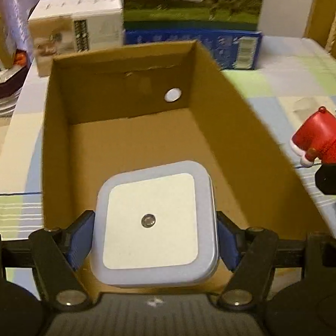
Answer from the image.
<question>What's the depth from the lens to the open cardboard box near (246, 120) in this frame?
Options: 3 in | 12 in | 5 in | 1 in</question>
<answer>12 in</answer>
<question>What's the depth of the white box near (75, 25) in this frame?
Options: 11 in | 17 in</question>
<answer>17 in</answer>
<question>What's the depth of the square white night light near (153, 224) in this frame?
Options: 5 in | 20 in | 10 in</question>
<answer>5 in</answer>
